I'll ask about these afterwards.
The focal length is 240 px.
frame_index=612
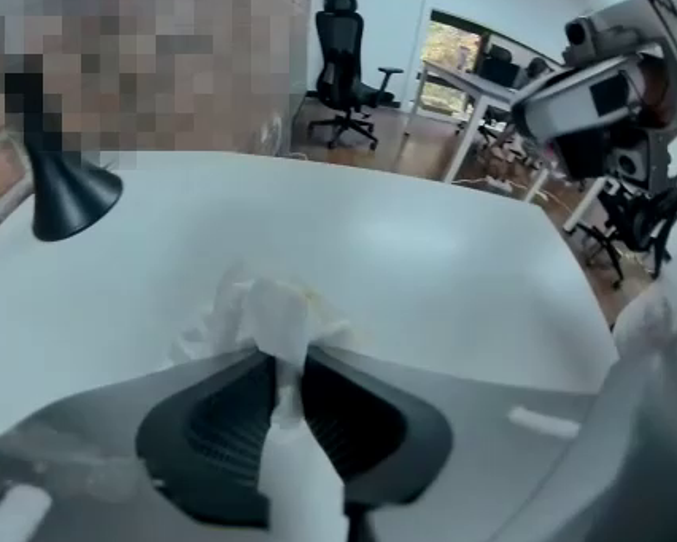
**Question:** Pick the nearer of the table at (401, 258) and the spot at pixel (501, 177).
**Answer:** The table at (401, 258).

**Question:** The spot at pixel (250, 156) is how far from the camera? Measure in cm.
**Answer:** 21.7 centimeters.

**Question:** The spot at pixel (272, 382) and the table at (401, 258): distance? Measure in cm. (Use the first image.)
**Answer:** 11.5 centimeters.

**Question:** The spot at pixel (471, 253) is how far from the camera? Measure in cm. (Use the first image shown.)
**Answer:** 18.8 centimeters.

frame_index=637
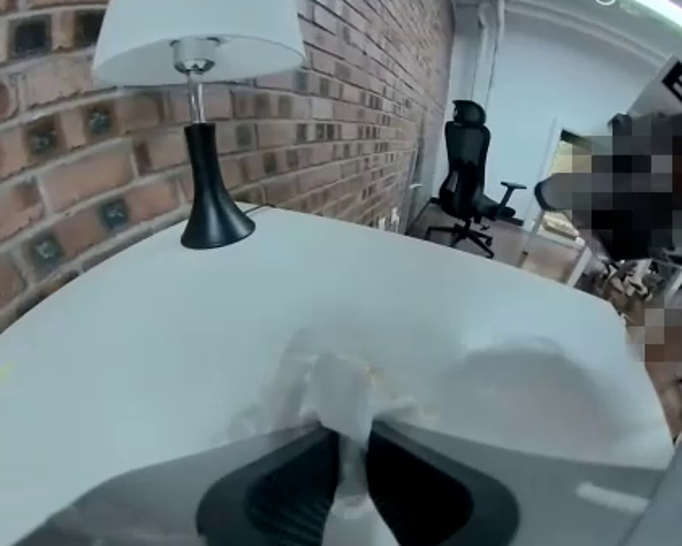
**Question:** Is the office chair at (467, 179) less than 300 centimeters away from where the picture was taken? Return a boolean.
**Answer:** True

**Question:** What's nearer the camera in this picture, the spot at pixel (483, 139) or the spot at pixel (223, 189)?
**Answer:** The spot at pixel (223, 189).

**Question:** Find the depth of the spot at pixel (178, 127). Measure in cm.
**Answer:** 29.5 centimeters.

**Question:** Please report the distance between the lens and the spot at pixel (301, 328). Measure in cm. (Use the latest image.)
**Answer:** 16.6 centimeters.

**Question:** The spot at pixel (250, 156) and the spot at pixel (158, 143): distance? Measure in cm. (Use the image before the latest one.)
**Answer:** 29.2 centimeters.

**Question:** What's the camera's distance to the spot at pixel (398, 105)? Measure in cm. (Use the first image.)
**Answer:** 253.9 centimeters.

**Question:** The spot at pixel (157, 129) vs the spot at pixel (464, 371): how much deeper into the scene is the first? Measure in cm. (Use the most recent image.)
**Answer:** 13.1 centimeters.

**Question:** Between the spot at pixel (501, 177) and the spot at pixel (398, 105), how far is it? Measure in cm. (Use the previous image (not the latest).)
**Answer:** 144.7 centimeters.

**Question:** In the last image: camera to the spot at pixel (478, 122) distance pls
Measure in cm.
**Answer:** 135.4 centimeters.

